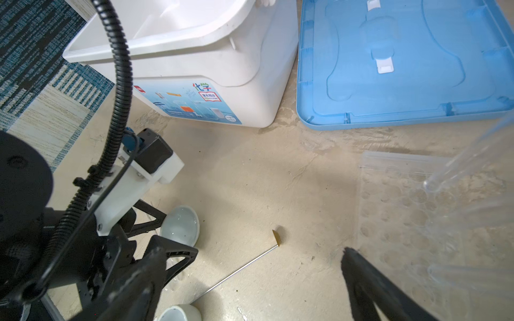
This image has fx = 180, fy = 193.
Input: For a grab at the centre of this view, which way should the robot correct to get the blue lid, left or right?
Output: right
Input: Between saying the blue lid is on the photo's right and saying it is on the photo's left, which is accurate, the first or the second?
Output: the first
